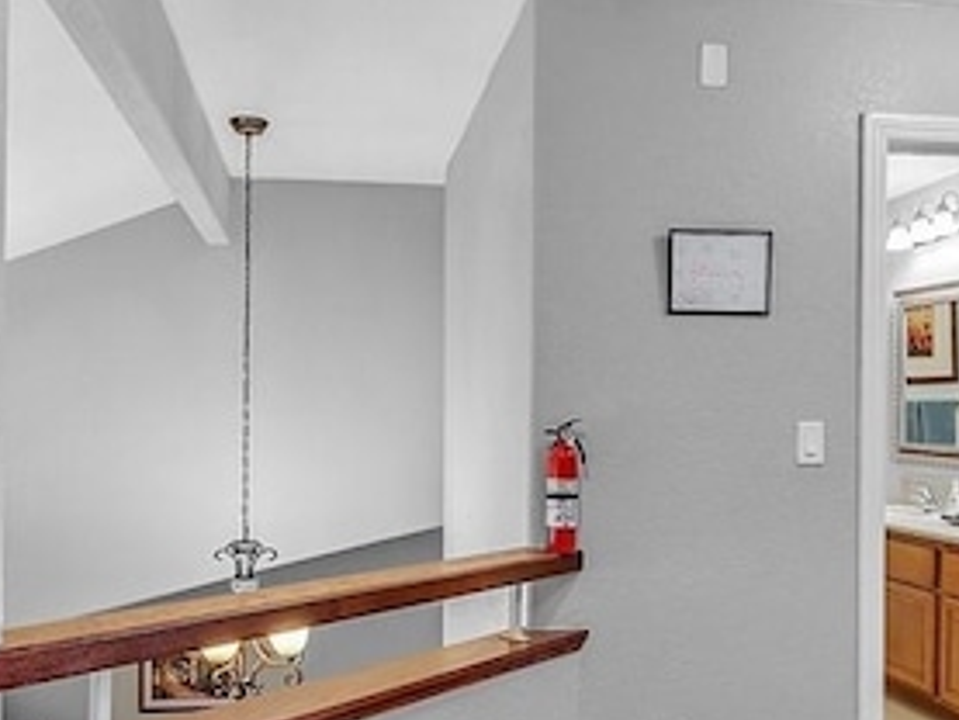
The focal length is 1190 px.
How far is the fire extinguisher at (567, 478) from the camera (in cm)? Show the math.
Opposite edges: (564, 421), (564, 556)
Real size ~ 33.9 cm
Size in pixels = 556 - 421 = 135 px
Depth = focal length * real size / size in pixels = 1190 * 33.9 / 135 = 298.8 cm
